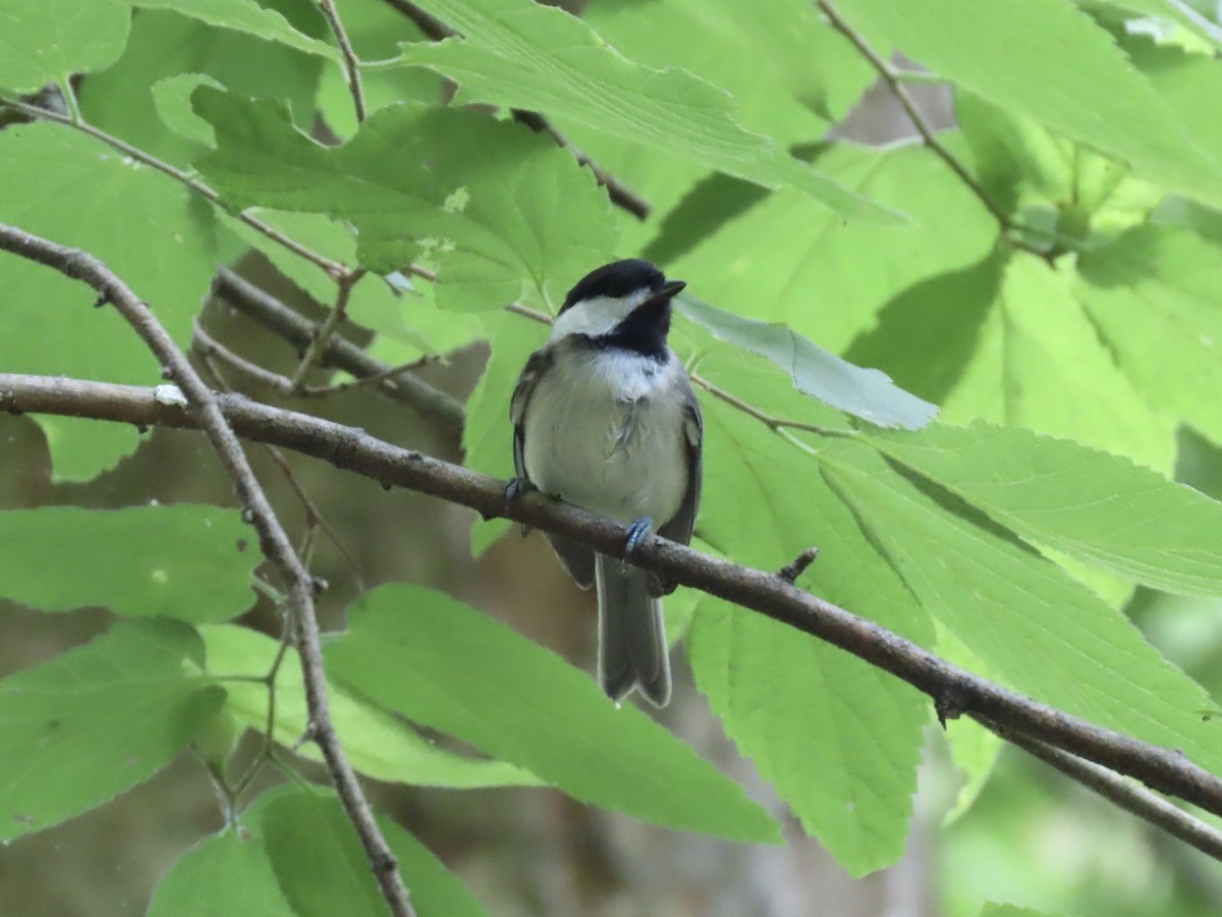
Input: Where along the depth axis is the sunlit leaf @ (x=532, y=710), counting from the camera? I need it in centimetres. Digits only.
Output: 41.5
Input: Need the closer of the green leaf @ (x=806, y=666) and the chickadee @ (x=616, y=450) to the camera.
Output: green leaf
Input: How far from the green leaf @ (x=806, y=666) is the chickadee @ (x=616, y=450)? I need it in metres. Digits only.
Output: 0.137
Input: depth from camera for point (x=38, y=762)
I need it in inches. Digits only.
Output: 15.2
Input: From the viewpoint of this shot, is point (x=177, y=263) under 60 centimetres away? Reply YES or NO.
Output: YES
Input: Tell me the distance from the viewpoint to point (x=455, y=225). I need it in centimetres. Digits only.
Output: 39.8
